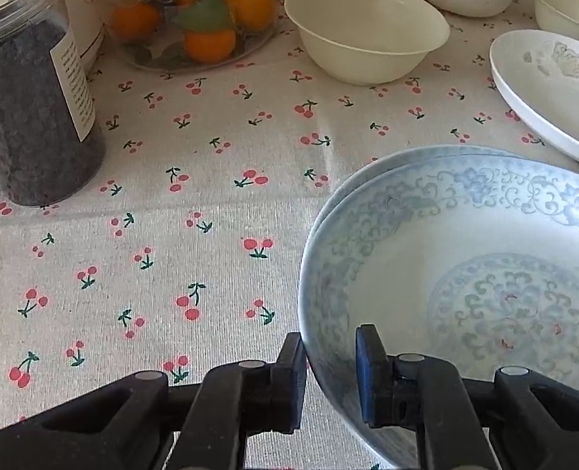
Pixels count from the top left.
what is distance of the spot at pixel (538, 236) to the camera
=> 7.9 inches
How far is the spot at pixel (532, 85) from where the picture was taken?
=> 12.7 inches
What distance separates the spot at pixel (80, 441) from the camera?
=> 2.6 inches
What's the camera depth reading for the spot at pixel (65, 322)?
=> 7.8 inches
